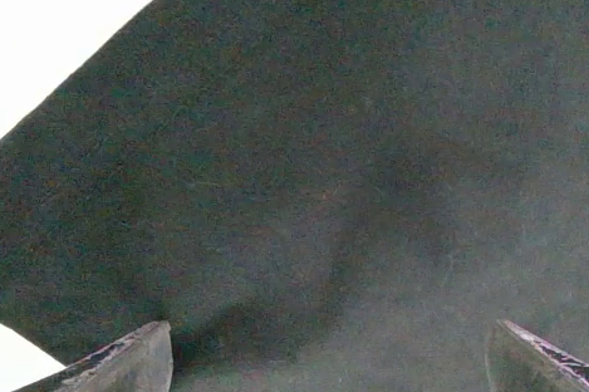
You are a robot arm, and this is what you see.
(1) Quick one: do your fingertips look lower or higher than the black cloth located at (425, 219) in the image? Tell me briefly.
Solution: The fingertips are lower in the image.
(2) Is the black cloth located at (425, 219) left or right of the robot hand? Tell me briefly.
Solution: Right, I think.
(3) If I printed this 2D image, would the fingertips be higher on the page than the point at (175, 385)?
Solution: Yes.
